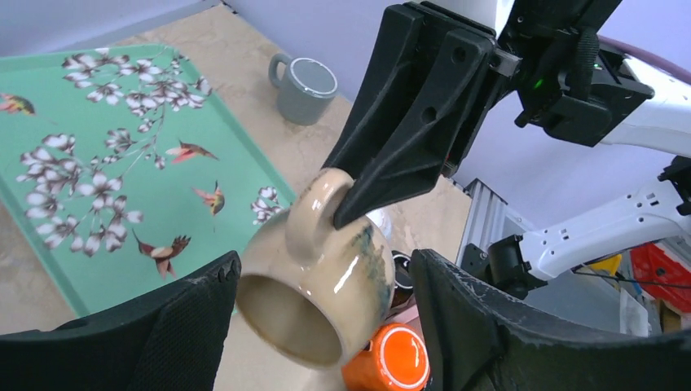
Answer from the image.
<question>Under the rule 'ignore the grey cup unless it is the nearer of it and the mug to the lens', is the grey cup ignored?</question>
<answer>Yes.</answer>
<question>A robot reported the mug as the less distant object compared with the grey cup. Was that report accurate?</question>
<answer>Yes.</answer>
